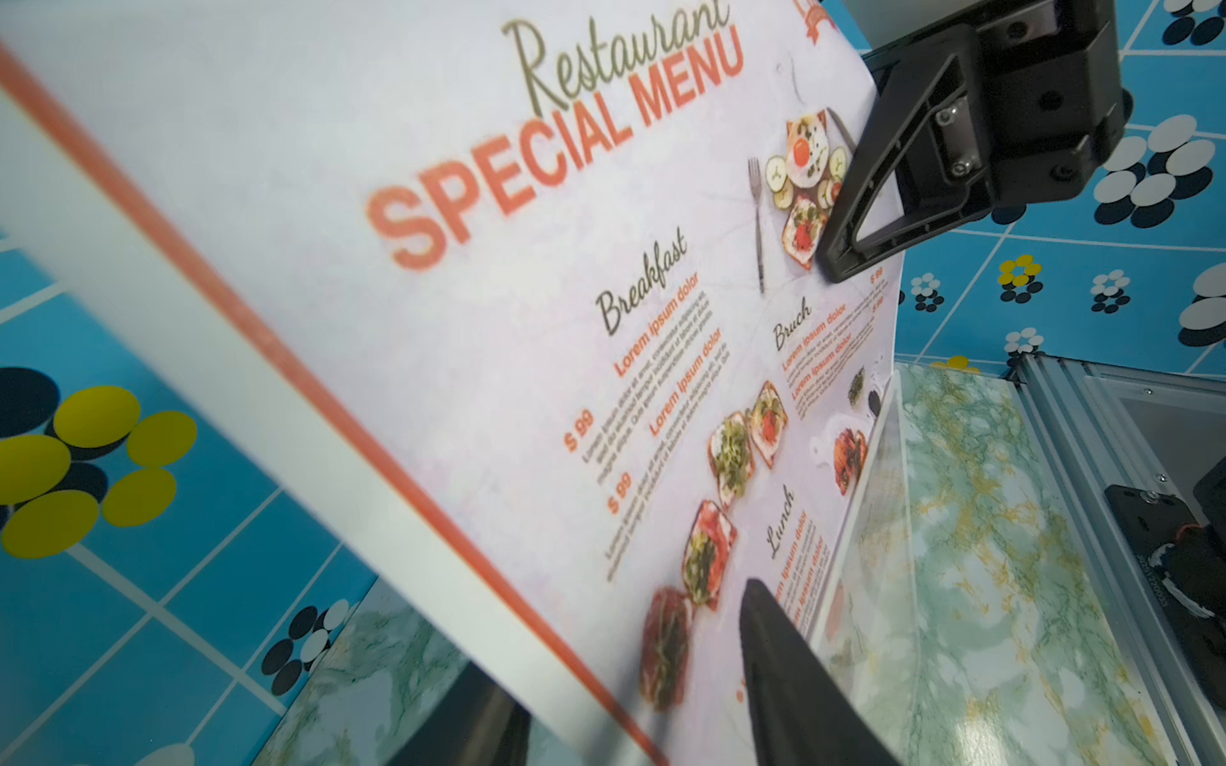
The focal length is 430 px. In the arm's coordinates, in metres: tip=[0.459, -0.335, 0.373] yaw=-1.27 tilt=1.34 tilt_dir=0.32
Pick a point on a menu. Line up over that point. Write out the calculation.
Menu: at (508, 203)
Where the gripper would land: (633, 602)
Error right in the picture: about -0.016 m
Error up in the picture: about 0.028 m
Picture right, in the arm's axes = (cos(yaw), sin(yaw)) = (cos(-1.27), sin(-1.27)) = (0.296, -0.955)
Picture up, in the arm's axes = (-sin(yaw), cos(yaw)) = (0.955, 0.296)
Move = error right * picture right + error up * picture up = -0.016 * (0.296, -0.955) + 0.028 * (0.955, 0.296) = (0.022, 0.024) m
Goal = tip + move = (0.459, -0.335) + (0.022, 0.024) = (0.481, -0.311) m
Length of the move = sqrt(0.022^2 + 0.024^2) = 0.033 m
Lined up to begin with (within 0.02 m)? 0.033 >= 0.02, so no
